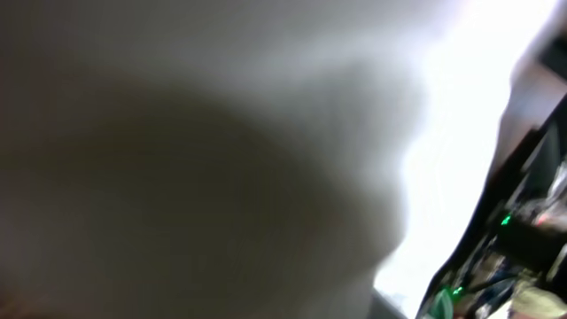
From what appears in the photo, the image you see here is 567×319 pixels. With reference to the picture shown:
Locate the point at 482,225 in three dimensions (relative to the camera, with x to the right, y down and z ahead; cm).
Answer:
(25.8, 8.6, 37.2)

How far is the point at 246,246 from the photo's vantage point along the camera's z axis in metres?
0.107

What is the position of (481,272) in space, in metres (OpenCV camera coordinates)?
(0.261, 0.149, 0.378)

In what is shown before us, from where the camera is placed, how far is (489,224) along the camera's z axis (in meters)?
0.375

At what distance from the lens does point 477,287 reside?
37.3 cm

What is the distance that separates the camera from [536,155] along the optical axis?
0.423m

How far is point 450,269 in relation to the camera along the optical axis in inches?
13.87

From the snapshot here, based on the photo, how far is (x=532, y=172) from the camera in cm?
42.6

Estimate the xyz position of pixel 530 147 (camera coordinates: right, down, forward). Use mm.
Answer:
(370, -19, 430)

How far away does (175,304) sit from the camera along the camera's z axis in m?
0.091

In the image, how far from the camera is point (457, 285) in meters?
0.361

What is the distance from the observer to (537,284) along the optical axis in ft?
1.130
